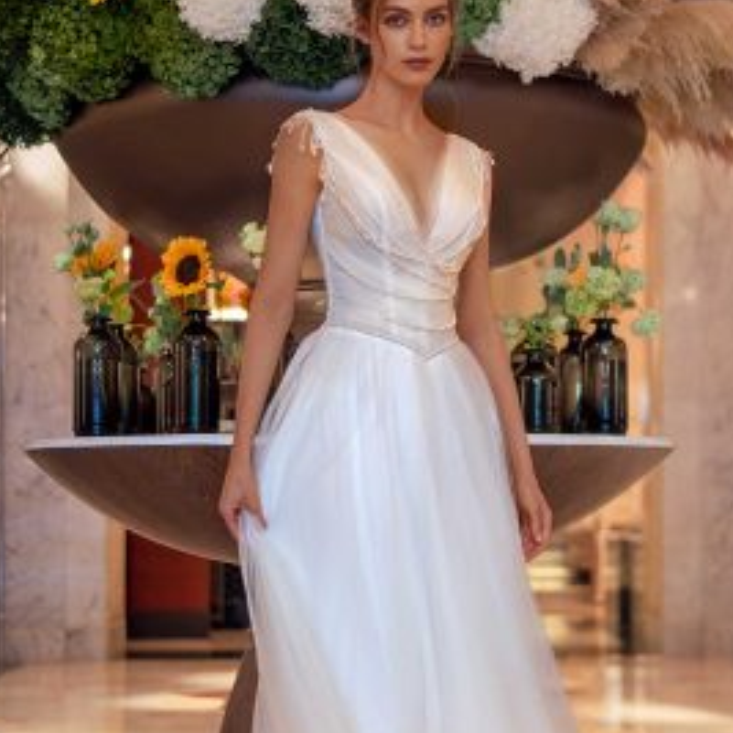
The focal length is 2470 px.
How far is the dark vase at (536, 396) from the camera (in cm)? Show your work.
Endpoints: (535, 347), (538, 434)
Physical size ≈ 19.2 cm
Apparent size = √((538 − 535)² + (434 − 347)²) = 87 px
Depth = focal length × physical size ÷ apparent size = 2470 × 19.2 ÷ 87 = 545.1 cm
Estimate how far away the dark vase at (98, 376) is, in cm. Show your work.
Endpoints: (96, 314), (95, 437)
Physical size ≈ 26.2 cm
Apparent size = √((96 − 95)² + (437 − 314)²) = 123 px
Depth = focal length × physical size ÷ apparent size = 2470 × 26.2 ÷ 123 = 526.1 cm
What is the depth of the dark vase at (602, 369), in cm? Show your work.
Endpoints: (605, 317), (605, 435)
Physical size ≈ 26.2 cm
Apparent size = 435 − 317 = 118 px
Depth = focal length × physical size ÷ apparent size = 2470 × 26.2 ÷ 118 = 548.4 cm
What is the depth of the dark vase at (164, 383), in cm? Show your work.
Endpoints: (165, 349), (167, 433)
Physical size ≈ 18.0 cm
Apparent size = √((167 − 165)² + (433 − 349)²) = 84 px
Depth = focal length × physical size ÷ apparent size = 2470 × 18.0 ÷ 84 = 529.3 cm
